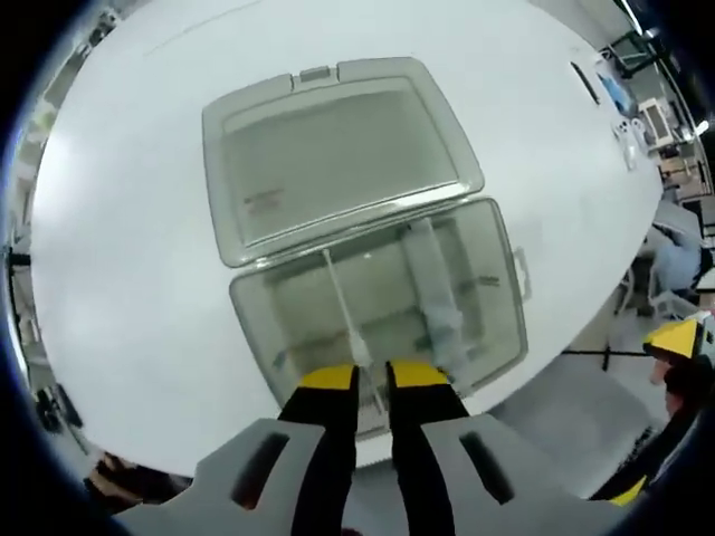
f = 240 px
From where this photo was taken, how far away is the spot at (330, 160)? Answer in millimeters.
About 138 millimeters from the camera.
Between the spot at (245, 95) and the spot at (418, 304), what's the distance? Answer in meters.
It's about 0.193 meters.
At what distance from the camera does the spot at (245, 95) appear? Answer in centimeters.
It's 11.5 centimeters away.
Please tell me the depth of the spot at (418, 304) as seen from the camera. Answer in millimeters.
Roughly 169 millimeters from the viewpoint.
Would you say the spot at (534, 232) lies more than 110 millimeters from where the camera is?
yes
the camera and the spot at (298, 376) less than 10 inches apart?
yes
